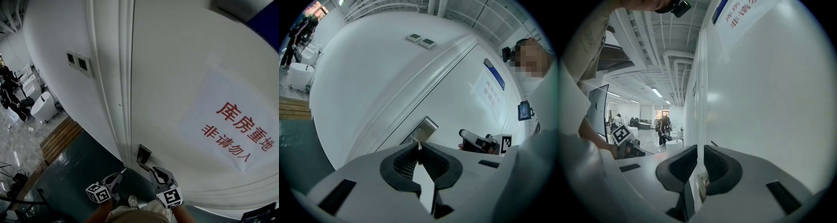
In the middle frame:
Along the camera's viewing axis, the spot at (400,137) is eleven inches out.
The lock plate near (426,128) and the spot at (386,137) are seven inches apart.
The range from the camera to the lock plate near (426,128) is eleven inches.
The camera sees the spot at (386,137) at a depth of eleven inches.
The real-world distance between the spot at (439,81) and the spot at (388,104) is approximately ten inches.
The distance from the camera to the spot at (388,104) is ten inches.
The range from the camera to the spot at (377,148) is eleven inches.
